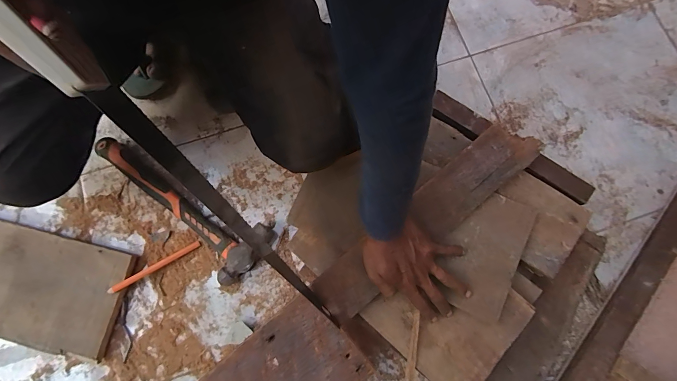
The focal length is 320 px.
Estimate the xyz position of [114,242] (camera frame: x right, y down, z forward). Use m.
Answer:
(-0.404, 0.093, 0.574)

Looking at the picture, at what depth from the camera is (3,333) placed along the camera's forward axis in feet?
1.73

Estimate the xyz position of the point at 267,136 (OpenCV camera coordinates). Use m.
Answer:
(-0.089, -0.068, 0.399)

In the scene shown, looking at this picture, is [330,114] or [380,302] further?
[380,302]

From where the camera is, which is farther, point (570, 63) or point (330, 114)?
point (570, 63)

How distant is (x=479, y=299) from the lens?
1.544 feet

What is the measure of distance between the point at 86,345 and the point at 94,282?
10.0 centimetres

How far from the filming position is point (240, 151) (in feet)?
2.01

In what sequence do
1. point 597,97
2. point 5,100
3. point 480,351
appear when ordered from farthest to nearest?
1. point 597,97
2. point 480,351
3. point 5,100

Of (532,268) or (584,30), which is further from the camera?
(584,30)

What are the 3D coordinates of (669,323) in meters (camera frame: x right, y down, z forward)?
(0.527, 0.213, 0.507)

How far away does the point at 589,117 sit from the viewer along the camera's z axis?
2.032ft

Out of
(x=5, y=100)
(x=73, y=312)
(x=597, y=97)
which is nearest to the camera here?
(x=5, y=100)

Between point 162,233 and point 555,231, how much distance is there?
2.182 ft

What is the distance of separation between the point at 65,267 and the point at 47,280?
0.04m

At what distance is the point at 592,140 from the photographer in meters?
0.60

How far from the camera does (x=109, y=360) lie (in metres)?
0.53

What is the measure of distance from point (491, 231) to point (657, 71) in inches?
20.15

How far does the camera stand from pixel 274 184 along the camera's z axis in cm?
59.8

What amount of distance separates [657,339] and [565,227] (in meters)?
0.23

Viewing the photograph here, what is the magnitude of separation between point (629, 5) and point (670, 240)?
48.4 centimetres

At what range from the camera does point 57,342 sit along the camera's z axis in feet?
1.71

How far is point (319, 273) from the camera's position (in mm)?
497
